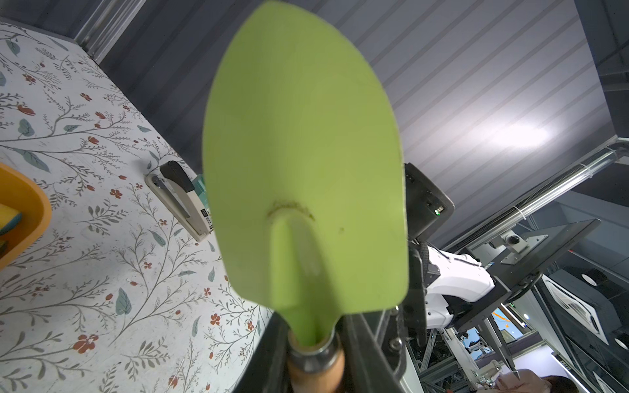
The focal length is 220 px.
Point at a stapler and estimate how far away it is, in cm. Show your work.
Position in the image: (191, 213)
Endpoints: (170, 211), (194, 190)
Span in pixels = sqrt((194 - 170)**2 + (211 - 190)**2) = 32 px
Real span ~ 5.7 cm
Distance = focal length * real span / span in pixels = 220 * 5.7 / 32 = 39.2 cm
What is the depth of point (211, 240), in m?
0.46
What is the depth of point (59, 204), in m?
0.28
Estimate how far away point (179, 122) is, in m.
0.59
